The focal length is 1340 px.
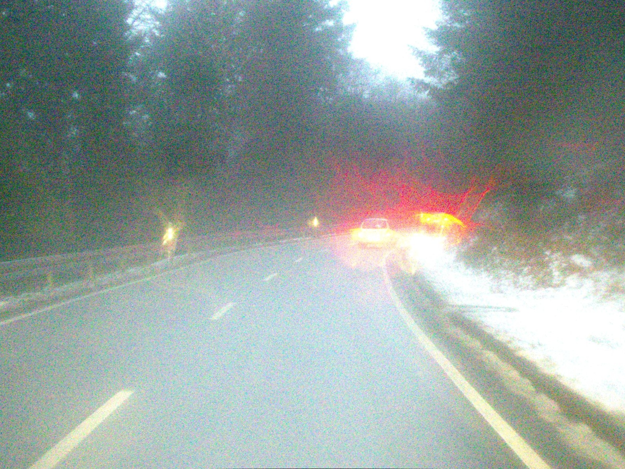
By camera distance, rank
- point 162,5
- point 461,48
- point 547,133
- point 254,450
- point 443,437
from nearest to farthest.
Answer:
1. point 254,450
2. point 443,437
3. point 547,133
4. point 461,48
5. point 162,5

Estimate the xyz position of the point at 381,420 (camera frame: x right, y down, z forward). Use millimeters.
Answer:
(526, 1418, 10296)

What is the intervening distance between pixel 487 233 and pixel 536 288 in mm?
24343

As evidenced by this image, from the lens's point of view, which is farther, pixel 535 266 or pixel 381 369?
pixel 535 266

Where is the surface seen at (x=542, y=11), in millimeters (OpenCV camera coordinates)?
(5643, -5436, 32814)

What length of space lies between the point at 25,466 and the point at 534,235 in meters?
24.3

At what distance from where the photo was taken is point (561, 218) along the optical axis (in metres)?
28.9

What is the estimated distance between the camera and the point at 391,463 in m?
8.37

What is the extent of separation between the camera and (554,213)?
31048mm

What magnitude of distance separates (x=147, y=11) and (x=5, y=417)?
48.1m

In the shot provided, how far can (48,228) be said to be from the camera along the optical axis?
43726 mm

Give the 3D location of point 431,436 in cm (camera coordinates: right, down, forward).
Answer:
(84, 142, 949)

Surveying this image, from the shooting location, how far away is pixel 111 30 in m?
59.5

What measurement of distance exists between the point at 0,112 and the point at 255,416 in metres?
36.4

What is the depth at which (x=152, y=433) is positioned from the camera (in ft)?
31.2

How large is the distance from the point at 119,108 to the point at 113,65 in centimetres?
194

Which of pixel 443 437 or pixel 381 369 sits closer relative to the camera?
pixel 443 437

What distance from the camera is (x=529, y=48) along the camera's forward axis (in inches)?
1427

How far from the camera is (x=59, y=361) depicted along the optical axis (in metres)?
14.4

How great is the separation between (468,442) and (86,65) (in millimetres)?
52299

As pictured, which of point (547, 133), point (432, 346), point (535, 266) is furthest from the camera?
point (547, 133)

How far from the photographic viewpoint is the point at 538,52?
36.0 meters
